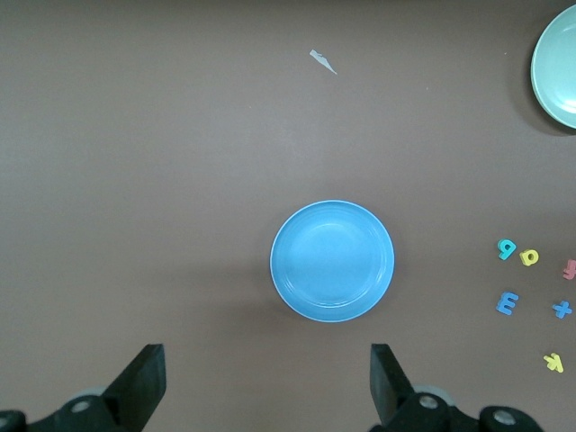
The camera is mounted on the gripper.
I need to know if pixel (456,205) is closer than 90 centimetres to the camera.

Yes.

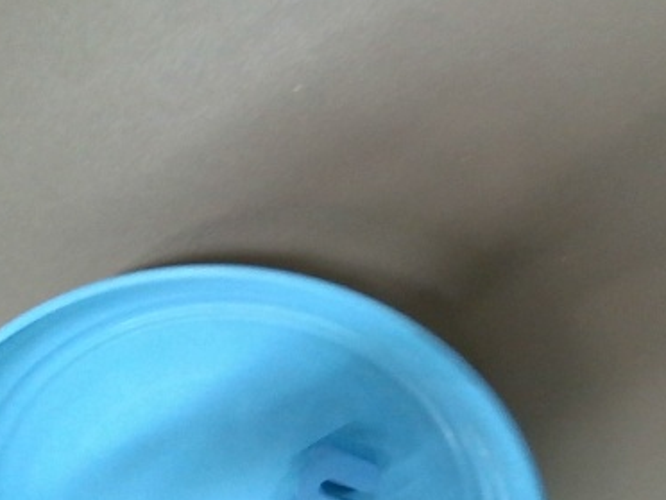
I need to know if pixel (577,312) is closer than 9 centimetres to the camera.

No.

